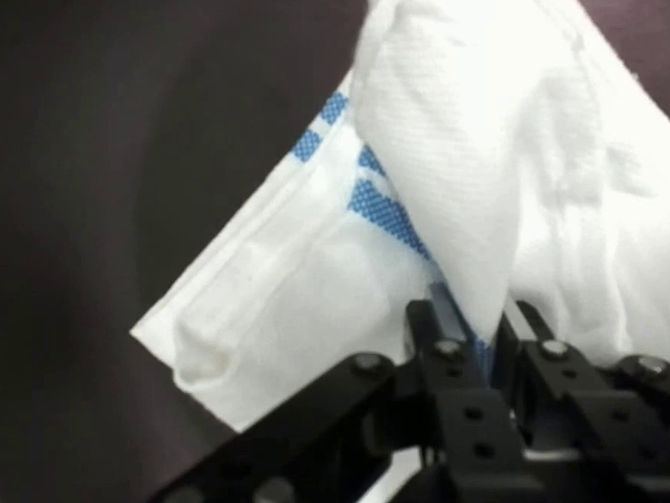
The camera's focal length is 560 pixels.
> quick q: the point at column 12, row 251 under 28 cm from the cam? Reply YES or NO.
YES
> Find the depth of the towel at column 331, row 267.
The camera sees the towel at column 331, row 267 at a depth of 16.6 cm.
